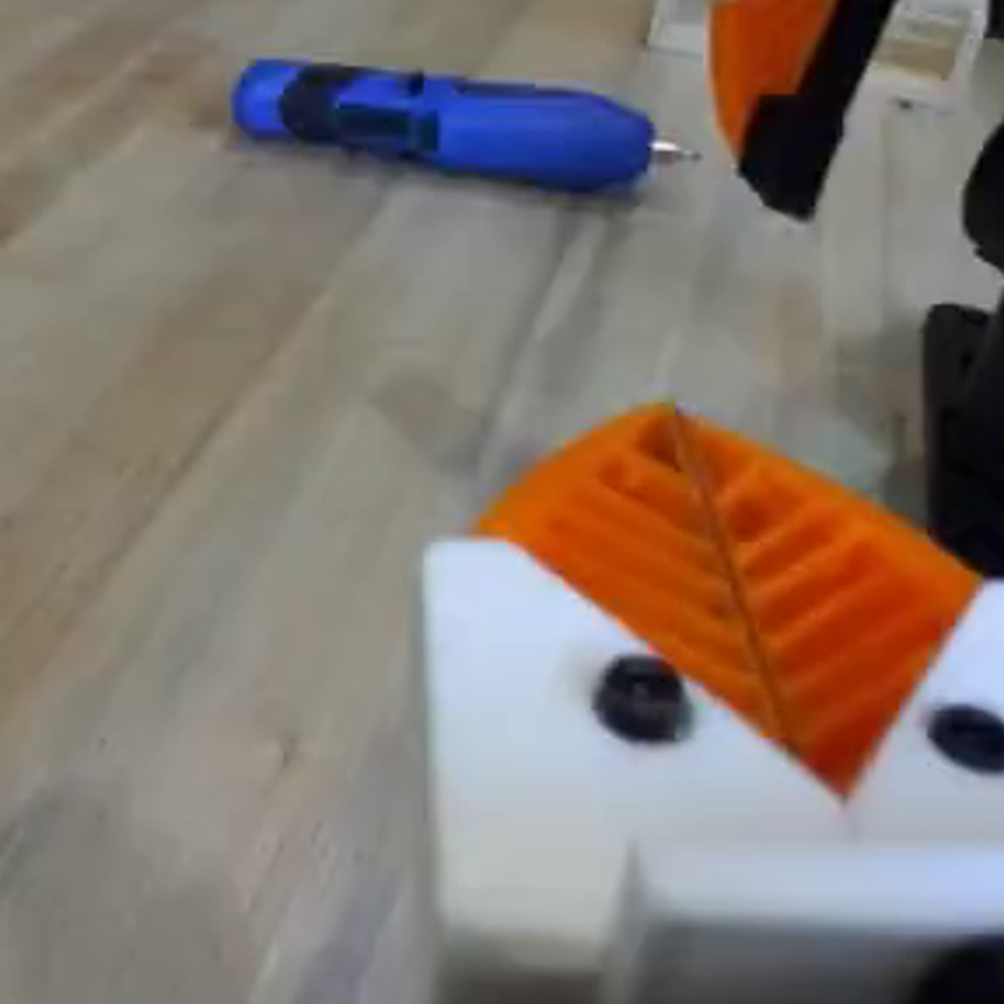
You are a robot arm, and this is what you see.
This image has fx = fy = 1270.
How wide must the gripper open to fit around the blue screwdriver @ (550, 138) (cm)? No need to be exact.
4 cm
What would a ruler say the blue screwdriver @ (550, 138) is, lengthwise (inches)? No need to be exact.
9 in
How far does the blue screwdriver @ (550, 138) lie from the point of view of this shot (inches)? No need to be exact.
24 in
